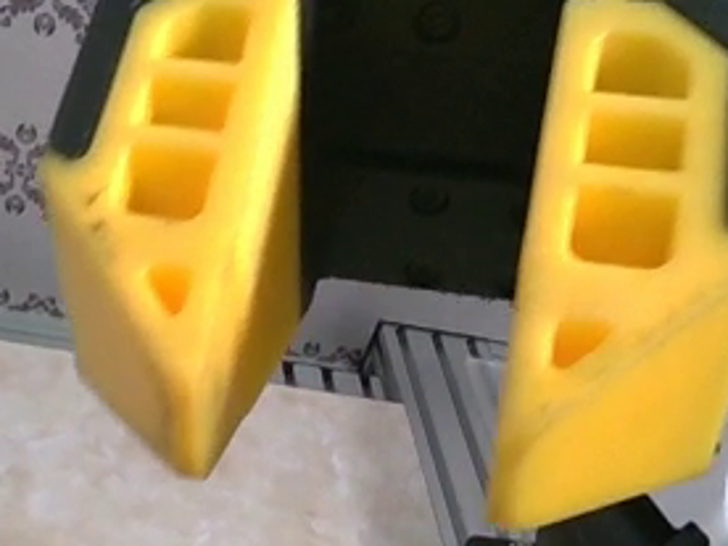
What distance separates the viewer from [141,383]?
0.369 ft

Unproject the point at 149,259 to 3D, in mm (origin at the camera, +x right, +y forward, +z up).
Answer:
(-24, 112, 1)

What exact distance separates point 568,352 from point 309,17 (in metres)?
0.066

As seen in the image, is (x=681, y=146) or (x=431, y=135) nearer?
(x=681, y=146)

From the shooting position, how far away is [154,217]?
0.115m

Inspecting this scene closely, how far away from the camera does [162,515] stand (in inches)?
22.67

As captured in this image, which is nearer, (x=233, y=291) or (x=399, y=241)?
(x=233, y=291)

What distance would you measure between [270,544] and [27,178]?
299 mm

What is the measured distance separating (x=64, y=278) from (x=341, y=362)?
685 millimetres

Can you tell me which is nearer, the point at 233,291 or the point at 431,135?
the point at 233,291

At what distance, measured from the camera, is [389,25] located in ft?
0.526

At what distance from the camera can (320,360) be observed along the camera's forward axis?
0.802 metres

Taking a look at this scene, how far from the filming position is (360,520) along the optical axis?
2.050ft

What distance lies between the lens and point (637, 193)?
0.376ft

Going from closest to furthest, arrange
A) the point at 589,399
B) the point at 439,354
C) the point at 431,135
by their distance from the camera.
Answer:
the point at 589,399
the point at 431,135
the point at 439,354

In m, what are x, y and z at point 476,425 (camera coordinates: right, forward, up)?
(0.078, 0.739, -0.108)

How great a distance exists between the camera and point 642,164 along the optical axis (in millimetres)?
123

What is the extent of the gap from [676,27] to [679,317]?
41 millimetres

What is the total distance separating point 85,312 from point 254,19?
43mm

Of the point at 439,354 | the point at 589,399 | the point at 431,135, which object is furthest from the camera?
the point at 439,354

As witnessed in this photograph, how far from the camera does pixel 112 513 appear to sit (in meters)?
0.565

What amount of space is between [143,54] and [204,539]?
480mm

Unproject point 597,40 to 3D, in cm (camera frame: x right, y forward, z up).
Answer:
(2.7, 12.7, 2.7)
